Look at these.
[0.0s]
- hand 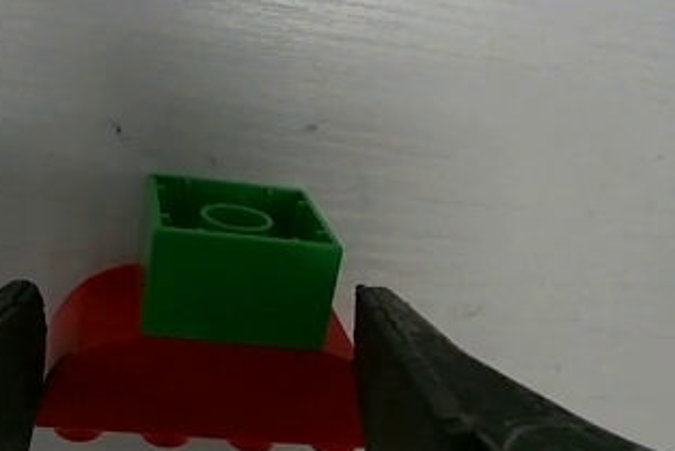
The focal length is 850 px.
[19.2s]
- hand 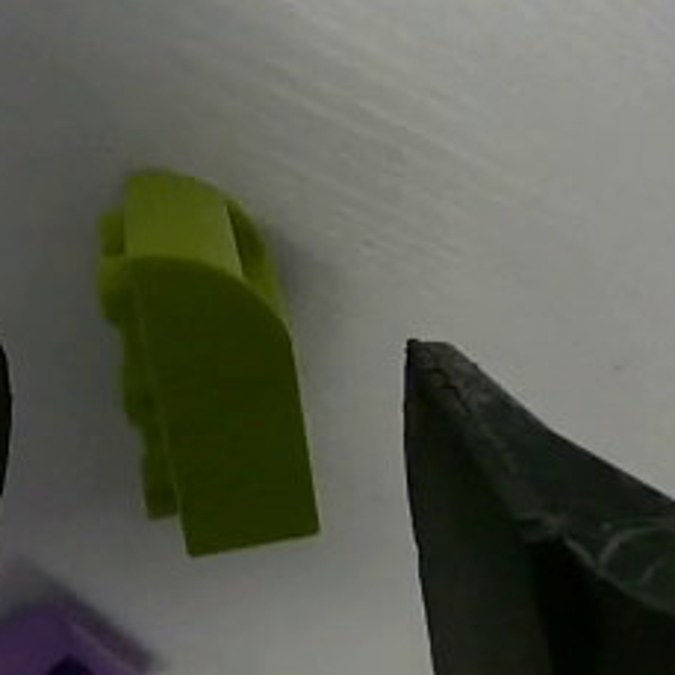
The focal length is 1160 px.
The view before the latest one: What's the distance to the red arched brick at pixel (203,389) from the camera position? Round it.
Looks like 6 in.
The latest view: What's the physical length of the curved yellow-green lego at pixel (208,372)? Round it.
around 2 in
